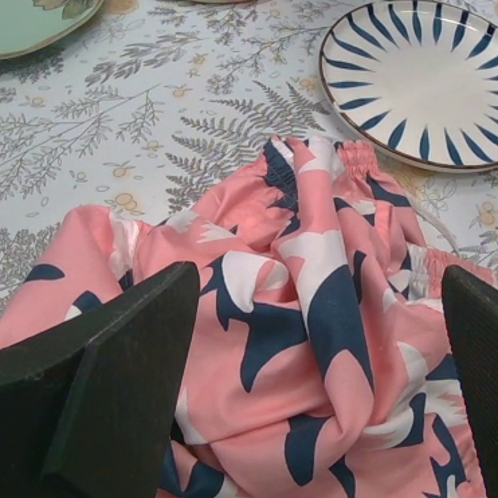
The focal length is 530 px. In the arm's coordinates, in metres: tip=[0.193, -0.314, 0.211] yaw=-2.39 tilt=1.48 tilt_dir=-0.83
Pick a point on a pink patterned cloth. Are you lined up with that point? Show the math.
Pink patterned cloth: at (291, 338)
Spot straight below the gripper: (279, 383)
Gap right in the image ~ 0.004 m
Gap up in the image ~ 0.019 m
Image right, in the arm's axes = (cos(yaw), sin(yaw)) = (cos(-2.39), sin(-2.39)) = (-0.731, -0.683)
Image up, in the arm's axes = (-sin(yaw), cos(yaw)) = (0.683, -0.731)
Move = gap right * image right + gap up * image up = 0.004 * (-0.731, -0.683) + 0.019 * (0.683, -0.731) = (0.010, -0.017) m
Goal = tip + move = (0.193, -0.314) + (0.010, -0.017) = (0.203, -0.331) m
Length of the move = sqrt(0.010**2 + (-0.017)**2) = 0.01972 m
Lined up (within 0.02 m)? 0.01972 < 0.02, so yes
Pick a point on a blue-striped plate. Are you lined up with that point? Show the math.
Blue-striped plate: at (428, 79)
Spot straight below the gripper: (279, 383)
Gap right in the image ~ 0.123 m
Gap up in the image ~ 0.293 m
Image right, in the arm's axes = (cos(yaw), sin(yaw)) = (cos(-2.39), sin(-2.39)) = (-0.731, -0.683)
Image up, in the arm's axes = (-sin(yaw), cos(yaw)) = (0.683, -0.731)
Move = gap right * image right + gap up * image up = 0.123 * (-0.731, -0.683) + 0.293 * (0.683, -0.731) = (0.110, -0.298) m
Goal = tip + move = (0.193, -0.314) + (0.110, -0.298) = (0.303, -0.612) m
Length of the move = sqrt(0.110**2 + (-0.298)**2) = 0.318 m
Lined up (within 0.02 m)? 0.318 >= 0.02, so no
